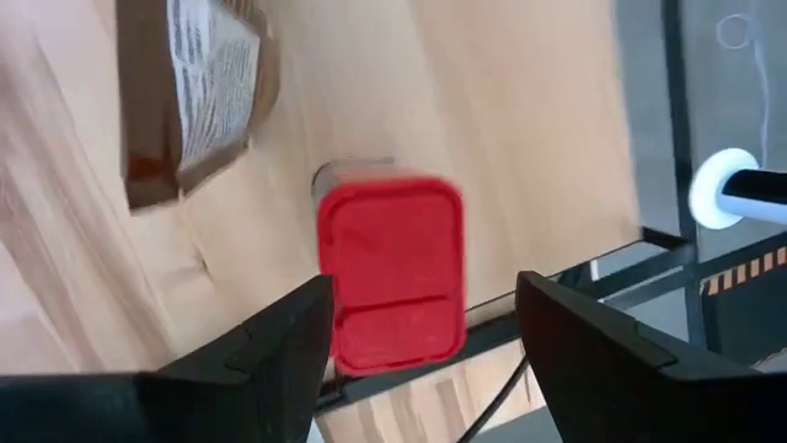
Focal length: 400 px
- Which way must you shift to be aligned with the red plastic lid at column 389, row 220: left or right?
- Left
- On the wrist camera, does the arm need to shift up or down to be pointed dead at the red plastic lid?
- Up
